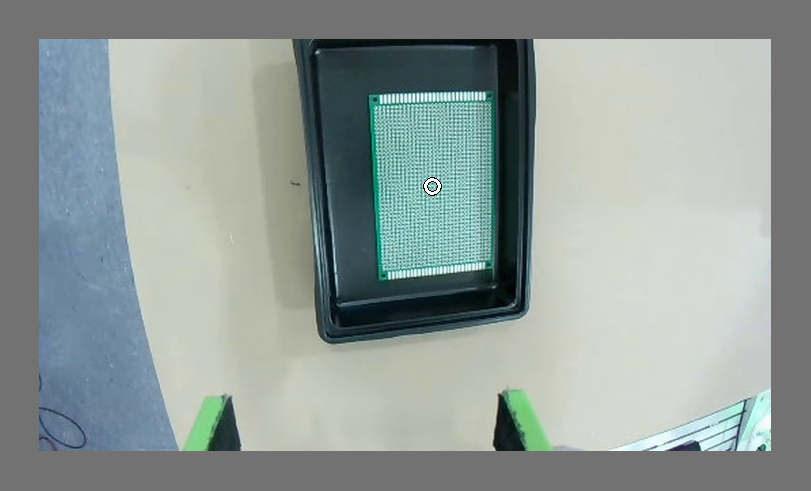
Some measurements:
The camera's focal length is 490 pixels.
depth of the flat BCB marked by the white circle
Approx. 30.6 centimeters
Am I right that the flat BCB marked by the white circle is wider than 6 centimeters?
Yes
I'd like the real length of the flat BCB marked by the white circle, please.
Approx. 12.0 centimeters
